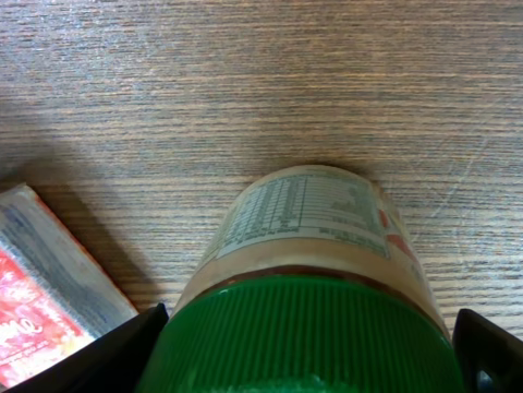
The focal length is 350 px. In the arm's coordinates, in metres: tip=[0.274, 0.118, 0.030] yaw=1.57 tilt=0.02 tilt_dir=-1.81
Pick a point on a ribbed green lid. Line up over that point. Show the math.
Ribbed green lid: at (283, 333)
Going straight down, the gripper lands at: (313, 241)
Offset right in the image ≈ -0.003 m
Offset up in the image ≈ 0.024 m (measured in the arm's xy plane; from this camera angle, the point appears below the landing spot)
Image right, in the arm's axes = (cos(yaw), sin(yaw)) = (cos(1.57), sin(1.57)) = (0.001, 1.000)
Image up, in the arm's axes = (-sin(yaw), cos(yaw)) = (-1.000, 0.001)
Move = offset right × image right + offset up × image up = -0.003 × (0.001, 1.000) + 0.024 × (-1.000, 0.001) = (-0.024, -0.003) m
Target = tip + move = (0.274, 0.118) + (-0.024, -0.003) = (0.250, 0.115) m
Length of the move = √((-0.024)² + (-0.003)²) = 0.024 m
Already lined up (within 0.02 m)? 0.024 ≥ 0.02, so no
